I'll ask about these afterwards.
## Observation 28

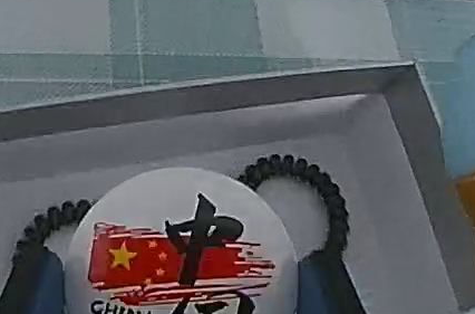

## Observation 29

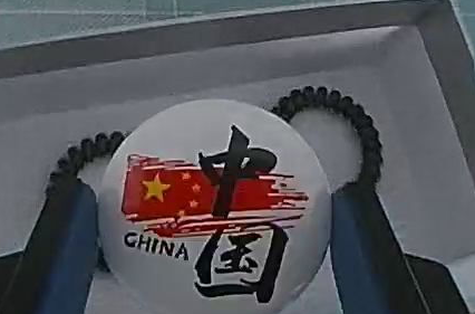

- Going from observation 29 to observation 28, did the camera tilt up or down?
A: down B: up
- B
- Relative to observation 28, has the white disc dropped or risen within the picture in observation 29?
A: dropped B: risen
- B
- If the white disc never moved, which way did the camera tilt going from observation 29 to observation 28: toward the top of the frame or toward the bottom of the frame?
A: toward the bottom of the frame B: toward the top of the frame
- B
